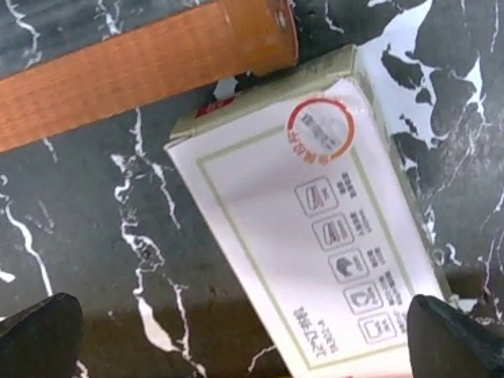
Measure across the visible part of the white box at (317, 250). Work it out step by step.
Real size ≈ 5.4 cm
Opposite edges: (242, 283), (413, 209)
Size in pixels = √((413 - 242)² + (283 - 209)²) = 186 px
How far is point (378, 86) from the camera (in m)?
0.180
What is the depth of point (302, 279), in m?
0.174
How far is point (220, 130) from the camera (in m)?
0.155
